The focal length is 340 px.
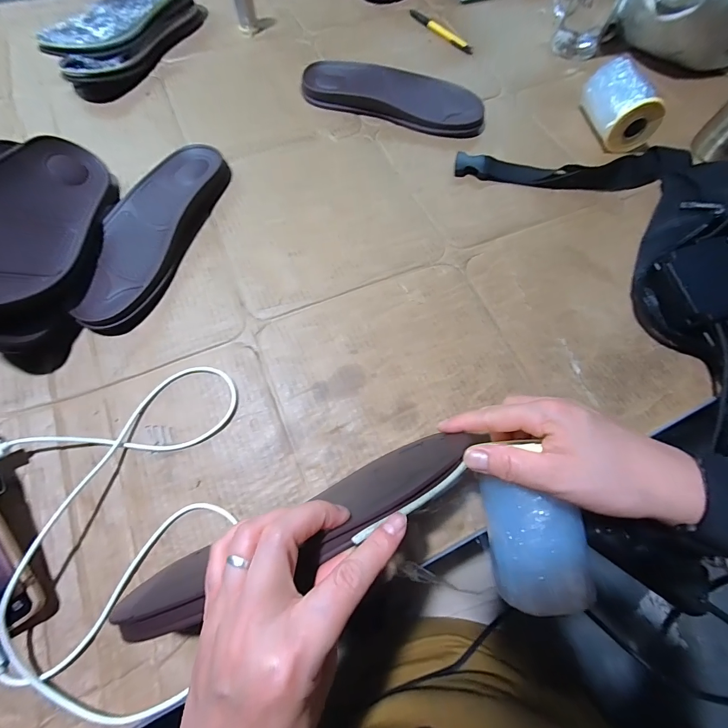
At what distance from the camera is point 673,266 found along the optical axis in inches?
13.38

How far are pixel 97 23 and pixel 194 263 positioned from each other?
42.8 cm

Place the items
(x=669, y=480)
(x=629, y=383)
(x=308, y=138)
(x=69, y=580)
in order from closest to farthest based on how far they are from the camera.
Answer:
(x=669, y=480) < (x=69, y=580) < (x=629, y=383) < (x=308, y=138)

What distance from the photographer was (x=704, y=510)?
18.2cm

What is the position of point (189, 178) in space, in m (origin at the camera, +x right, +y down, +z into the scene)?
(-0.209, -0.222, 0.406)

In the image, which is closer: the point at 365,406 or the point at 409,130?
the point at 365,406

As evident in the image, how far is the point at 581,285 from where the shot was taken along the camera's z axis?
377 millimetres

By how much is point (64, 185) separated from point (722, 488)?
1.954 feet

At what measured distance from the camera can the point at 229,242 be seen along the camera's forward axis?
0.388 metres

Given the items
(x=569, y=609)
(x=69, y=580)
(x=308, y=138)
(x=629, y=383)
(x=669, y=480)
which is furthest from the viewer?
(x=308, y=138)

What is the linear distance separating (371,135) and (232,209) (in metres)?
0.224

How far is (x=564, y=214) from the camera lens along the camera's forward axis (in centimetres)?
42.4

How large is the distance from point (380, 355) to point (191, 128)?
0.418 m

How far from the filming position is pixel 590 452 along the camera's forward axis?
205 mm

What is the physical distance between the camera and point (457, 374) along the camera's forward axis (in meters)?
0.338

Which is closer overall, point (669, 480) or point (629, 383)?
point (669, 480)

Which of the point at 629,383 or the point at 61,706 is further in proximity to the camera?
the point at 629,383

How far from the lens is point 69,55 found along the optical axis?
0.441m

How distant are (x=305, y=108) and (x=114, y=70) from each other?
0.857 feet

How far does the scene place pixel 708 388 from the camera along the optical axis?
1.143ft

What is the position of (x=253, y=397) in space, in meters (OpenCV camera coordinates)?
(-0.103, 0.032, 0.316)

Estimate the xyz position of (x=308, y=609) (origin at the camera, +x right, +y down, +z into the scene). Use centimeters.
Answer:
(-2.6, 11.5, 15.9)

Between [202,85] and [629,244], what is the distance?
62.2 centimetres
